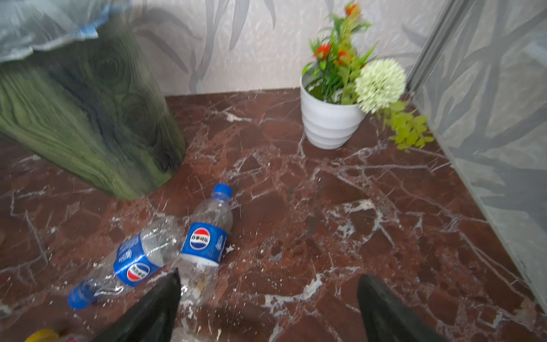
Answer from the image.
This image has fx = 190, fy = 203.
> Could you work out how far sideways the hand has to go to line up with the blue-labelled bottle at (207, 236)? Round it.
8 cm to the left
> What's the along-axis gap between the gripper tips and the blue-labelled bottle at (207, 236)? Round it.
14 cm
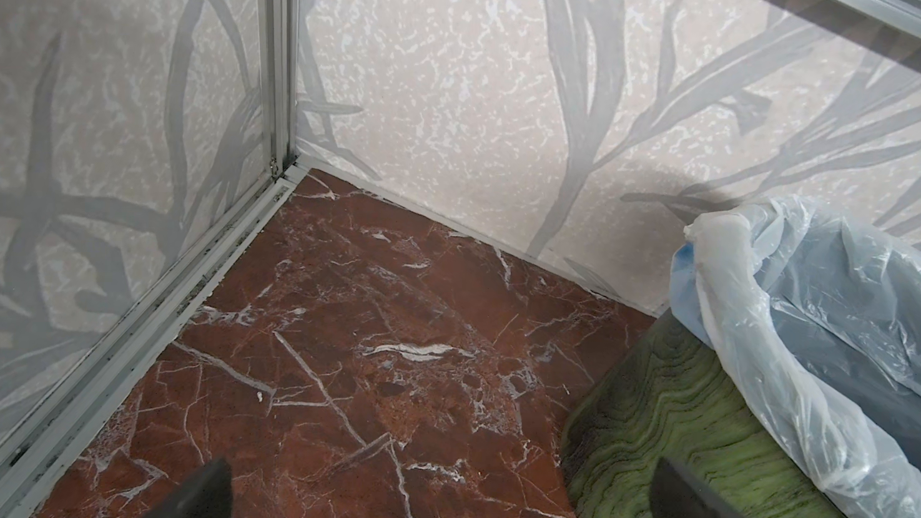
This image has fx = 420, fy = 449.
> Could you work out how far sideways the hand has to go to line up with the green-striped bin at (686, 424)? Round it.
16 cm to the right
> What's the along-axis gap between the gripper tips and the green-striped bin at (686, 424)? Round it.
13 cm
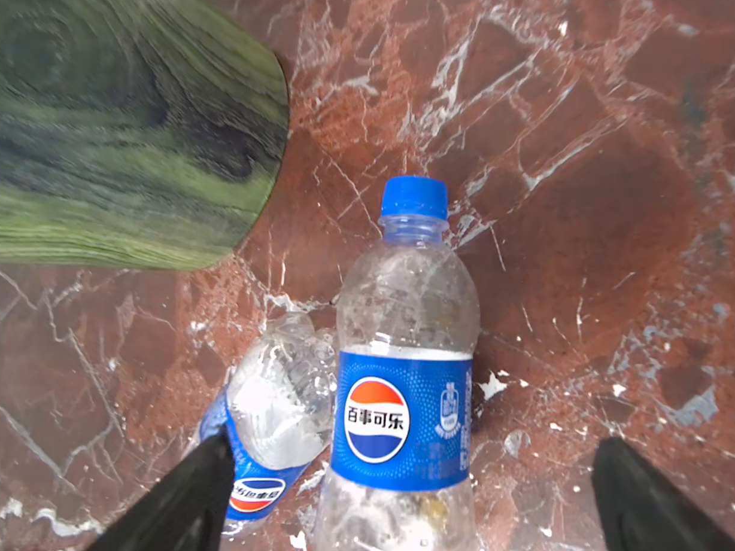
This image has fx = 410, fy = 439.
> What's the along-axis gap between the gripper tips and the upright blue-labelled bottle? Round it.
4 cm
